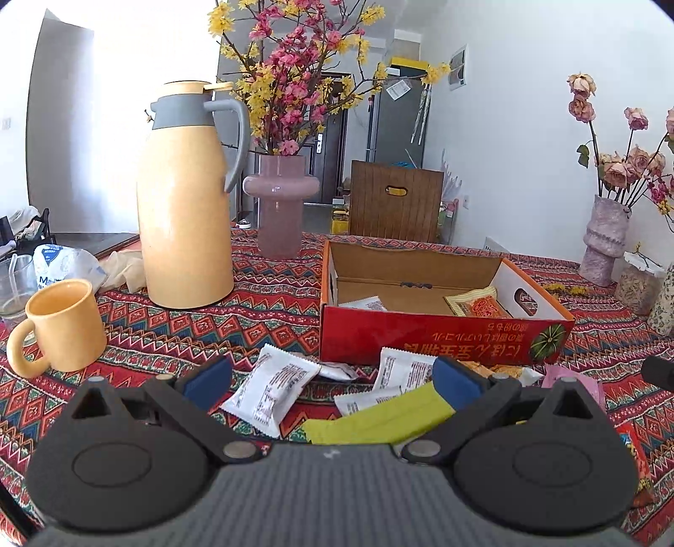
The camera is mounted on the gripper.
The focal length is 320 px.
which one closer to camera, the point at (392, 222) or the point at (382, 130)?
a: the point at (392, 222)
b: the point at (382, 130)
a: the point at (392, 222)
The point at (392, 222) is how far from the point at (129, 349)?
a: 115.2 cm
b: 210.9 cm
a: 115.2 cm
Need depth of the point at (129, 349) from the camera.
a: 62.1 cm
b: 30.7 cm
c: 125.4 cm
d: 15.2 cm
b: 30.7 cm
Checking: how far is the point at (492, 105) from my camera right now?
a: 77.0 cm
b: 40.3 cm
c: 147.2 cm
c: 147.2 cm
depth check: the point at (236, 371) vs the point at (149, 397), which is farther
a: the point at (236, 371)
b: the point at (149, 397)
a: the point at (236, 371)
Let me know the depth of the point at (274, 352).
a: 14.4 cm
b: 28.6 cm
b: 28.6 cm
Distance from the point at (236, 371) to the point at (274, 352)?
a: 16.2 cm
b: 5.6 cm
c: 9.5 cm
d: 27.4 cm
b: 5.6 cm
Say how far the point at (492, 105) is from the point at (382, 130).
a: 493.6 cm
b: 275.0 cm
c: 153.2 cm
d: 85.3 cm
c: 153.2 cm
